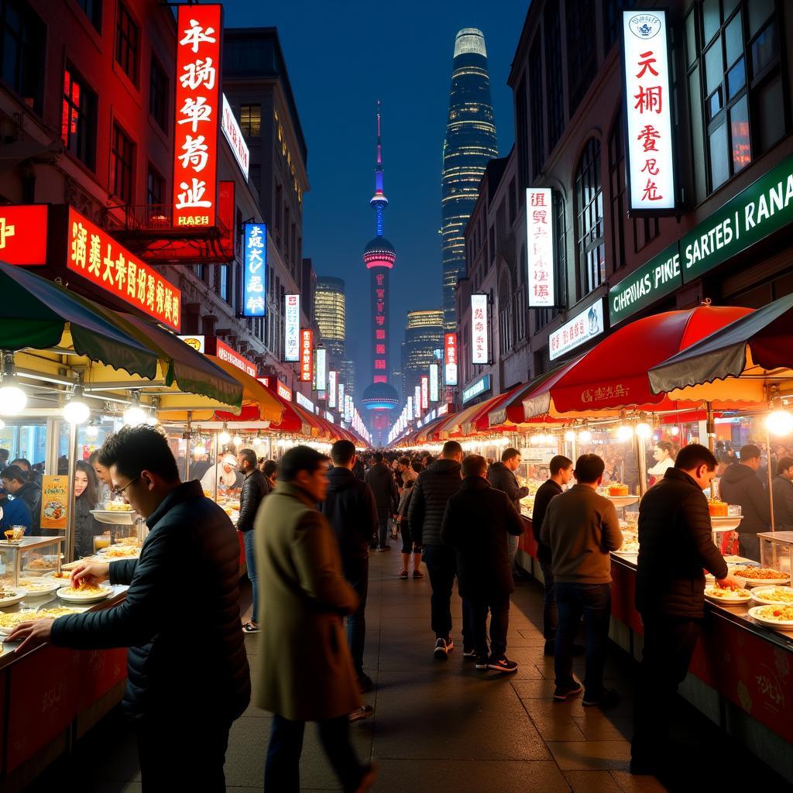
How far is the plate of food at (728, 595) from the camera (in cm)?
525.0
